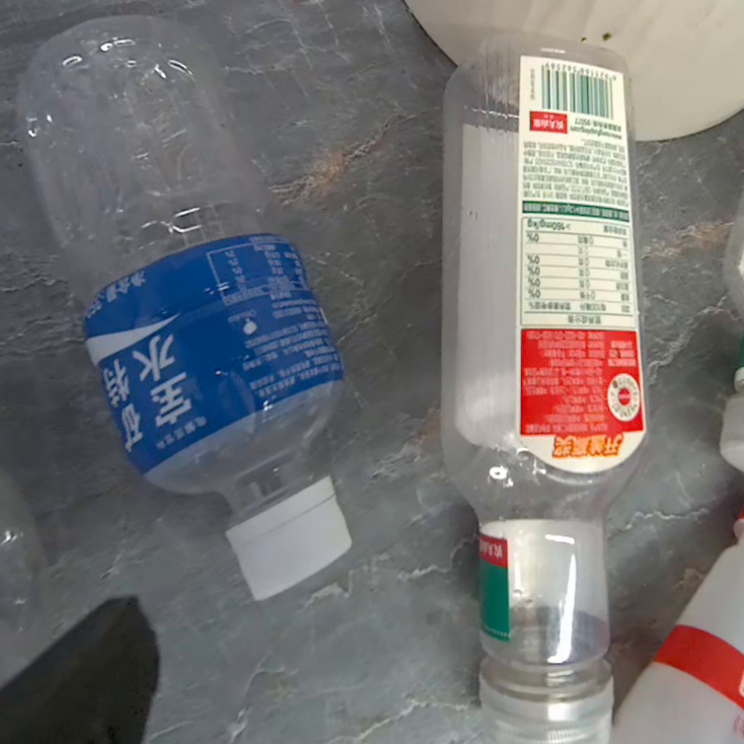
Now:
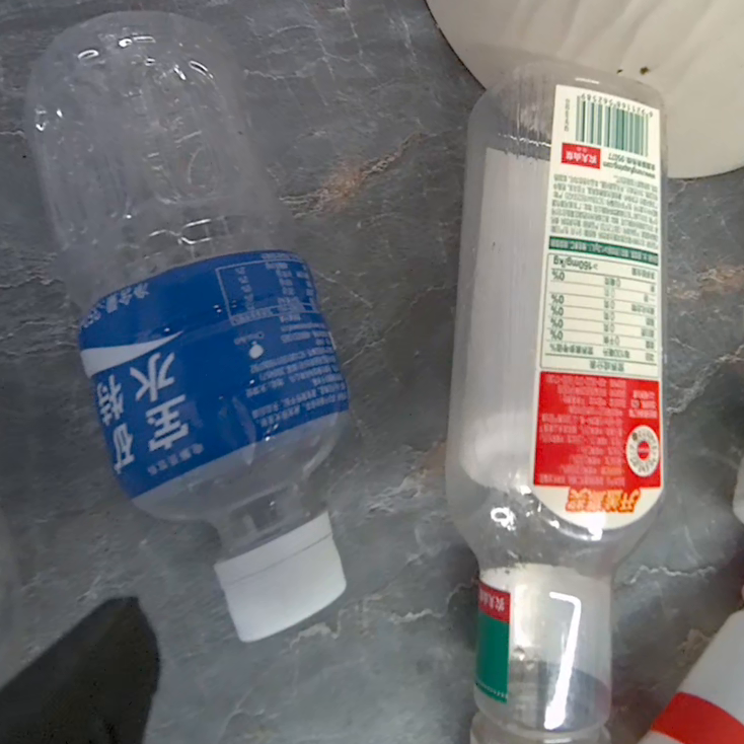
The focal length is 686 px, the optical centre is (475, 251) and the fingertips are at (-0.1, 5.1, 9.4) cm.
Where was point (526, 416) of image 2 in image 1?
[511, 374]
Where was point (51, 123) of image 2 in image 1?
[42, 128]
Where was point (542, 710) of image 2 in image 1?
[545, 648]
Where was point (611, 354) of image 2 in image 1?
[588, 308]
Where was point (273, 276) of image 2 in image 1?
[262, 257]
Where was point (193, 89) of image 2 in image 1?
[174, 87]
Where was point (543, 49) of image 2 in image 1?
[508, 23]
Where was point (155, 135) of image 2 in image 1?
[143, 135]
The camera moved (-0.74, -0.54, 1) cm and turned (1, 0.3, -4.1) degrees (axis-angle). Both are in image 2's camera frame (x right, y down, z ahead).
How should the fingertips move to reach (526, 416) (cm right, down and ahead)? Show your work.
Same point in image 1: (511, 374)
Lens distortion: small, but non-square pixels can throw off triangulation
Depth by eye ≈ 19.1 cm
Right of the camera ≈ 1.4 cm
Down from the camera ≈ 4.3 cm
From the fingertips = (right, down, depth) − fingertips = (1.4, 4.3, 19.1) − (-0.1, 5.1, 9.4) = (1.5, -0.8, 9.7) cm
Between the fingers? no
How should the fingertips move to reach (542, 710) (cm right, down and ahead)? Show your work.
Same point in image 1: (545, 648)
Lens distortion: small
Corrected for the turn = (545, 648) rotated by (-1, -0.3, 4.1) degrees = (513, 668)
Shift in y = 668 − 710 = -42 px
Pixels from centre = 668 − 251 = 417 px
Depth = (focal length × move down − pixels from centre × move ahead) ÷ shift = (686 × (-0.54) − 417 × 1) ÷ (-42) = (-370.44 − 417) ÷ (-42) = -787.44 ÷ (-42) = 18.7 cm
Right of the camera ≈ 1.8 cm
Down from the camera ≈ 11.7 cm
From the fingertips = (right, down, depth) − fingertips = (1.8, 11.7, 18.7) − (-0.1, 5.1, 9.4) = (1.9, 6.6, 9.3) cm
Between the fingers? no
